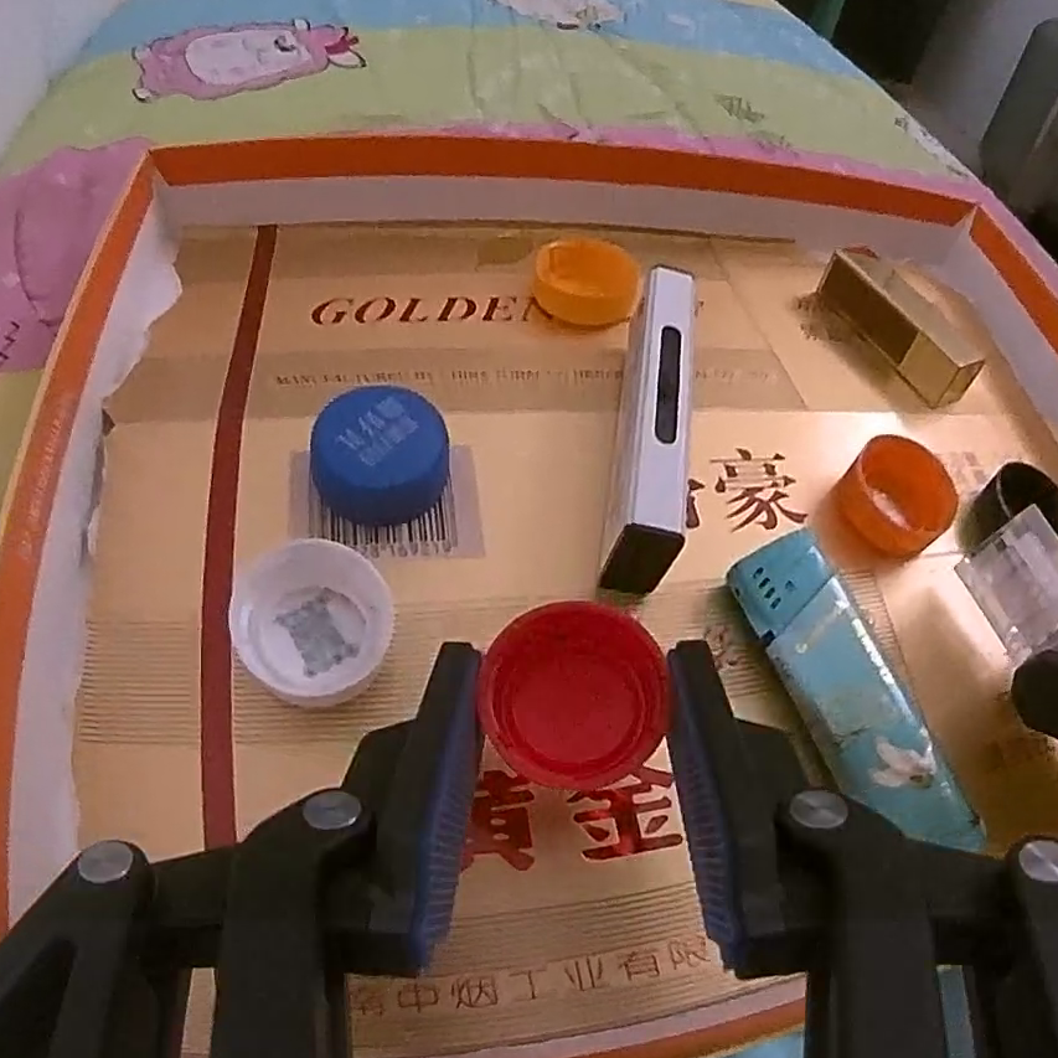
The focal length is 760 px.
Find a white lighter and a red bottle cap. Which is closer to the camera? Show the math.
White lighter: at (656, 427), depth ≈ 15.4 cm
Red bottle cap: at (572, 690), depth ≈ 11.9 cm
Compare the depths: 11.9 < 15.4
Answer: red bottle cap
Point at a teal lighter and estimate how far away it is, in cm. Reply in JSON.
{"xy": [849, 675], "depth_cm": 14.2}
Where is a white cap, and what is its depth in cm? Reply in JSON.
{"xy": [311, 622], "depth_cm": 13.4}
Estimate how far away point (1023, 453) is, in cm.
21.4
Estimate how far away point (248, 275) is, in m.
0.202
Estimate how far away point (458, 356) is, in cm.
19.4
